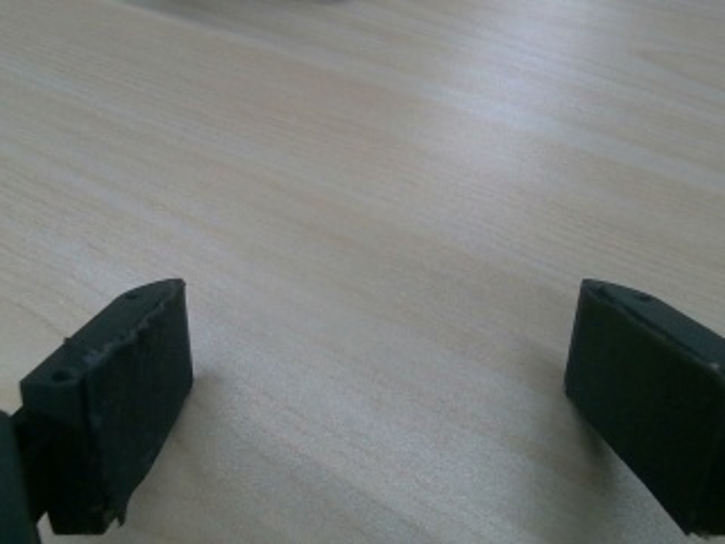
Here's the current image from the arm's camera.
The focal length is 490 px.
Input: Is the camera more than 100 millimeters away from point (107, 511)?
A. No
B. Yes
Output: A. No
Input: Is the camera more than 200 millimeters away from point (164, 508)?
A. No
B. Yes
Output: A. No
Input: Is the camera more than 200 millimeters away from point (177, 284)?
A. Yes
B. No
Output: B. No
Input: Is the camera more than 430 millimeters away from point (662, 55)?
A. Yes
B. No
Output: B. No
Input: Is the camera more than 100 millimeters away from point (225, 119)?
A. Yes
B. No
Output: A. Yes
